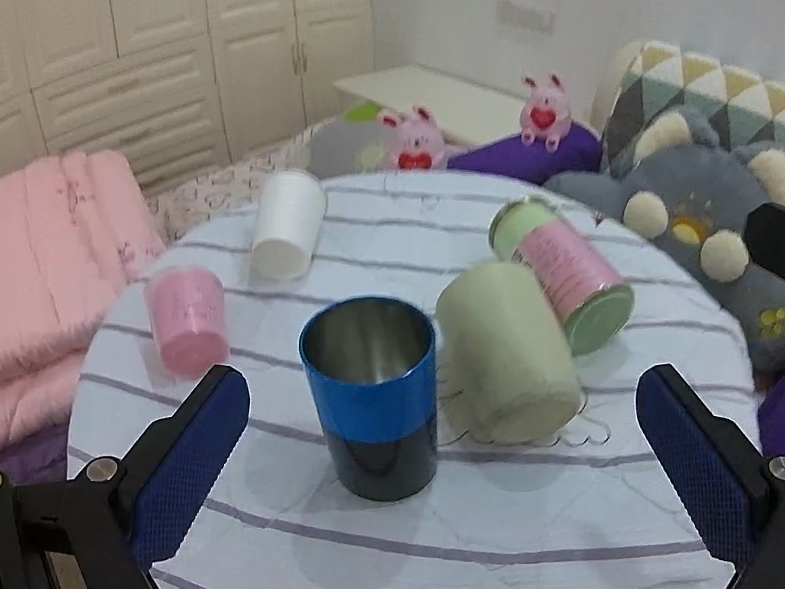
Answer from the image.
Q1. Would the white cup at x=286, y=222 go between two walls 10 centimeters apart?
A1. yes

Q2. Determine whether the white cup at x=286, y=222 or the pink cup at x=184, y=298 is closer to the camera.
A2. Closer: the pink cup

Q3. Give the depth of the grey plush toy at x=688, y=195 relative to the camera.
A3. 80.5 centimeters, roughly.

